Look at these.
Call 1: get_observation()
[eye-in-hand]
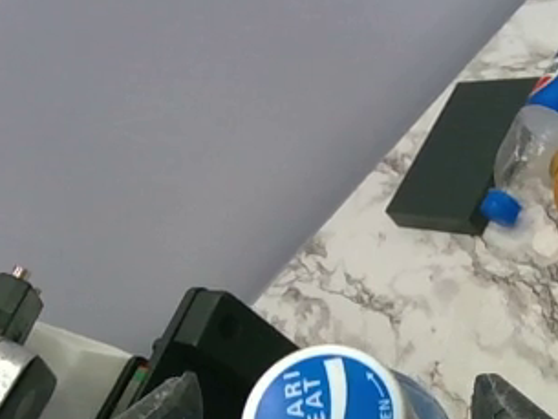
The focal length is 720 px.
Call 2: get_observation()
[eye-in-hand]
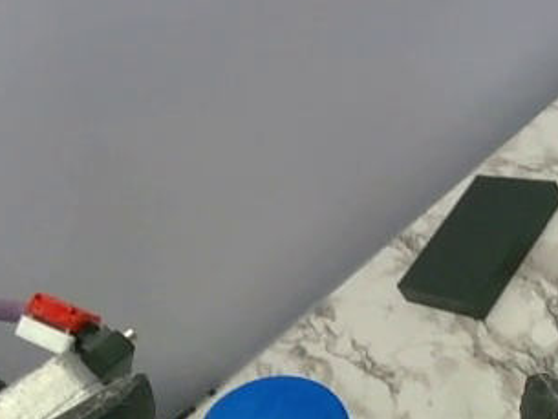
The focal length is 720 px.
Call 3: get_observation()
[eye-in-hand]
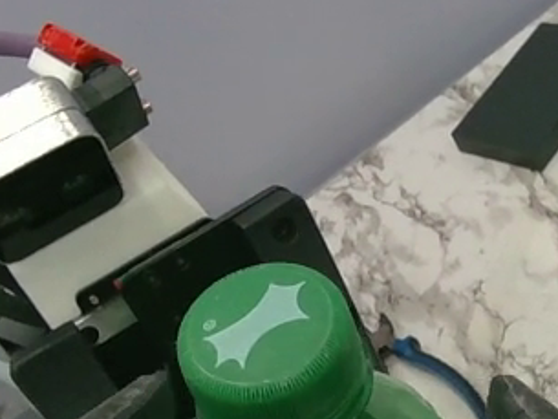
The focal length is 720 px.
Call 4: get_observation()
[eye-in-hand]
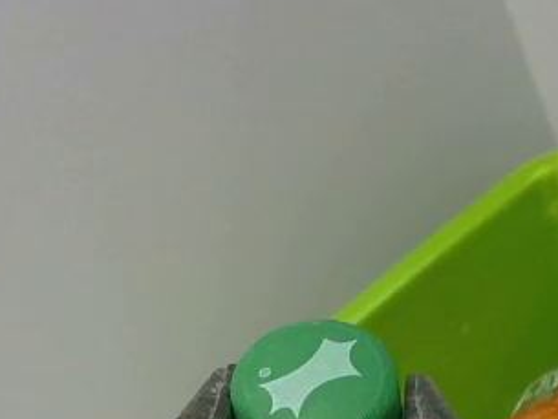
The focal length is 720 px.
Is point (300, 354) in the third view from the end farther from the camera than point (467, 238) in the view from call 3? Yes.
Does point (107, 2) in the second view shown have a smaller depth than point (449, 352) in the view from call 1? No.
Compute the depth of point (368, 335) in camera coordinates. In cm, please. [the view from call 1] 62.1 cm.
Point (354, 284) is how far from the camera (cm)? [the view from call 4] 43.9 cm.
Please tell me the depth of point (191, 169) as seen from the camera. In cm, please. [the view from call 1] 74.1 cm.
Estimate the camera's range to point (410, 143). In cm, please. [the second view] 83.1 cm.
